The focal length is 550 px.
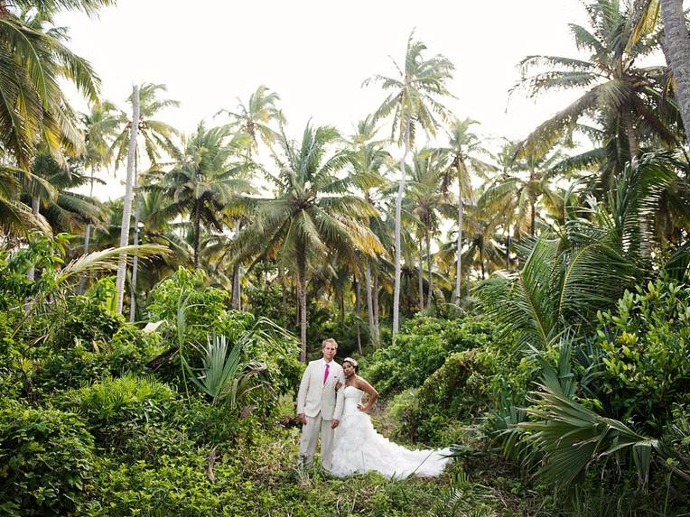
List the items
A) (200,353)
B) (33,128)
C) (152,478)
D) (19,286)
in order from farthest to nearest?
(33,128) > (200,353) > (19,286) > (152,478)

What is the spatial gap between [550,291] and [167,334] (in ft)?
19.2

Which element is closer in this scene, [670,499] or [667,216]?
[670,499]

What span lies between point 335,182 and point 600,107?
9431 millimetres

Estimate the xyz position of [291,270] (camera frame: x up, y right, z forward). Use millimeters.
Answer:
(-446, -2060, 21328)

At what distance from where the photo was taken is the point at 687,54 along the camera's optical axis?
21.8 ft

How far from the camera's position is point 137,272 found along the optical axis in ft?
100

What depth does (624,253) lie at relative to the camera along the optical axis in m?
6.61

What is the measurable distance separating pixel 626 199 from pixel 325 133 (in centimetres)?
1486

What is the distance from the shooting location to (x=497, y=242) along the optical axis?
35.1 m

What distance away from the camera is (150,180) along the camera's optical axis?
2928 cm

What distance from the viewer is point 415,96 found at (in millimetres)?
22804

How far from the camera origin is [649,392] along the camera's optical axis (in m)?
4.69

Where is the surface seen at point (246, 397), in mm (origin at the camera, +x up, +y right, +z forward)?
(-1847, -1312, 7408)

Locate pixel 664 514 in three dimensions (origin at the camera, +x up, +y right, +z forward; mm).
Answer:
(-1915, 2386, 4124)

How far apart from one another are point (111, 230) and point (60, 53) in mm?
18116

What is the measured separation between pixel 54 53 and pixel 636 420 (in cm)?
1251

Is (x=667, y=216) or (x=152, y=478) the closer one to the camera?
(x=152, y=478)

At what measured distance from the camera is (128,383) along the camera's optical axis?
694cm

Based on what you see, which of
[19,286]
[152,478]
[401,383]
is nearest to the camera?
[152,478]

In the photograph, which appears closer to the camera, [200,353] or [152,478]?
[152,478]

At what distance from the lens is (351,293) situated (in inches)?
1411

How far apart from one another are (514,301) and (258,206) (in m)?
15.0
